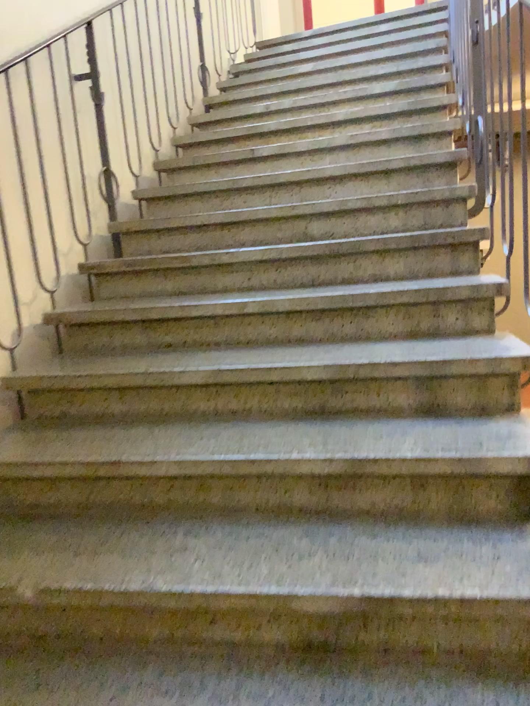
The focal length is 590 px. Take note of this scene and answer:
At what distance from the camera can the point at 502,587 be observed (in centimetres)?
112

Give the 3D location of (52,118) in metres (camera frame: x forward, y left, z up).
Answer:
(2.48, 0.89, 0.96)

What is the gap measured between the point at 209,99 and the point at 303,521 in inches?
139

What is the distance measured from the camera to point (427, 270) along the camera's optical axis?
2.14 meters

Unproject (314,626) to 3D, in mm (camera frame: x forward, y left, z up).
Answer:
(1226, -106, -588)

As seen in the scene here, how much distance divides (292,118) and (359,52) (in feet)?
3.58

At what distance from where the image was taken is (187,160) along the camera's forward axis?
3.39 meters

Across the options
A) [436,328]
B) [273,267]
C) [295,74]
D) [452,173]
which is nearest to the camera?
[436,328]

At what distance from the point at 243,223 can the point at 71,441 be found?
4.32 ft

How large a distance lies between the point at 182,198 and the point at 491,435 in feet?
6.79

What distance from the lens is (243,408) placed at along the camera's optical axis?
180 cm

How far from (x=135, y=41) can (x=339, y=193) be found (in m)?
1.52

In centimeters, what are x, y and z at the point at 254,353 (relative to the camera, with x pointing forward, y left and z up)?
(183, 3, -2)

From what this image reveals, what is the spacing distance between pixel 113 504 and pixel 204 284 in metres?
0.95

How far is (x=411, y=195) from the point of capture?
2443 mm

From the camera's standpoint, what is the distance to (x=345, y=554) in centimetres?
127

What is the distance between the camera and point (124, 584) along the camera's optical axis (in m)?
1.25

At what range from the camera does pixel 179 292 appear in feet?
7.28

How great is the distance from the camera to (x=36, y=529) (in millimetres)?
1534

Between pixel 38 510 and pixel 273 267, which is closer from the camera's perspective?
pixel 38 510

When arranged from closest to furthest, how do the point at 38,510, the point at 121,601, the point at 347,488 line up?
1. the point at 121,601
2. the point at 347,488
3. the point at 38,510

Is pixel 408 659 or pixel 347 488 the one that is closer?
pixel 408 659

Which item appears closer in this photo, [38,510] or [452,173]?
[38,510]
